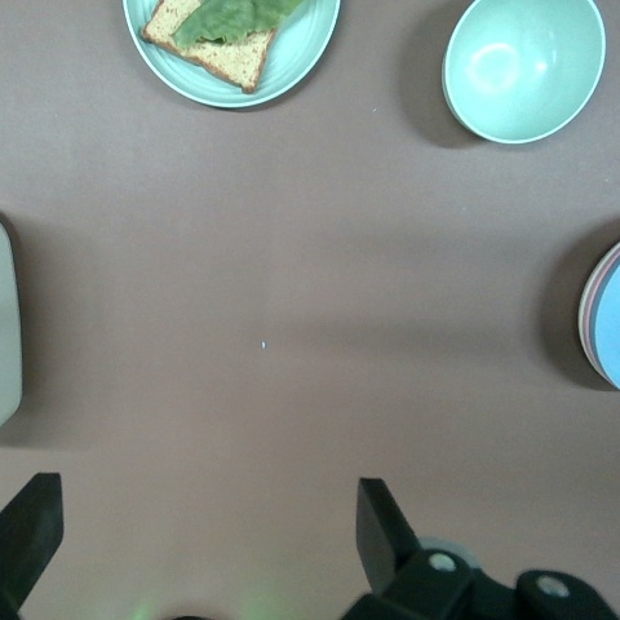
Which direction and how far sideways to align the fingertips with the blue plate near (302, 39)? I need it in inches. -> 2.6 right
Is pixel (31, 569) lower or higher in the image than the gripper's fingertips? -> lower
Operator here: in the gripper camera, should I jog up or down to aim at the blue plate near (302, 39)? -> up
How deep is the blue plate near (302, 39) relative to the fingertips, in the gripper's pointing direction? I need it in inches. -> 13.0
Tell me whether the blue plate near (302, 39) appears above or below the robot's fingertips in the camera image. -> above
